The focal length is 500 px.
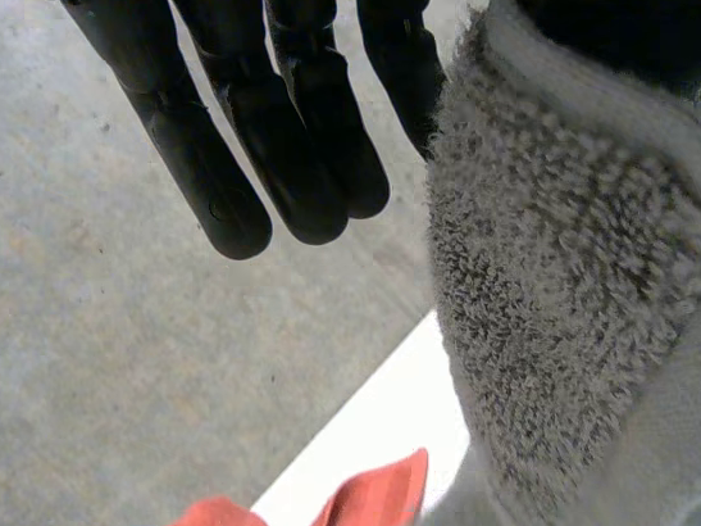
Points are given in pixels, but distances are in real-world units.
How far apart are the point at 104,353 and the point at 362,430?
338 millimetres

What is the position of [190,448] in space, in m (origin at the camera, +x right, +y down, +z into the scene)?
(-0.209, 0.242, 0.672)

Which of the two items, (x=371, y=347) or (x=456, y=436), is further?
(x=371, y=347)

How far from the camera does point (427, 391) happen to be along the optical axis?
0.55 metres

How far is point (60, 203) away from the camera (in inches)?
25.29

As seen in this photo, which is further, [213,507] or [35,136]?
[35,136]

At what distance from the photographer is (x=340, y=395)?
721mm

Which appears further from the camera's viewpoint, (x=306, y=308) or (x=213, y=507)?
(x=306, y=308)

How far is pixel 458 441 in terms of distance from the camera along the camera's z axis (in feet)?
1.40

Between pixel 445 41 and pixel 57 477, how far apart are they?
0.81 meters

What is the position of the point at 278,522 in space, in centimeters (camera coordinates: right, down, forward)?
(-8.1, 29.3, 57.8)

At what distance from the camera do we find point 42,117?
2.100ft

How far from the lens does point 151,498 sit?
2.163ft

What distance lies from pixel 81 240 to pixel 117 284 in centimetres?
7.0

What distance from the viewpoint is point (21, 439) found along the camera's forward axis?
627mm

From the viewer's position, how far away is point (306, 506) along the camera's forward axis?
55.4 centimetres

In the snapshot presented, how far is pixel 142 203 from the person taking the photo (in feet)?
2.19

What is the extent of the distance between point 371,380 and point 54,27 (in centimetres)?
62.3

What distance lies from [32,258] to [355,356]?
43.3 centimetres

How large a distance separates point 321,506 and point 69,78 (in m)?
0.60

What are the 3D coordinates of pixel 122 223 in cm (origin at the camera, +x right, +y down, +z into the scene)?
(-29.3, -5.1, 65.9)
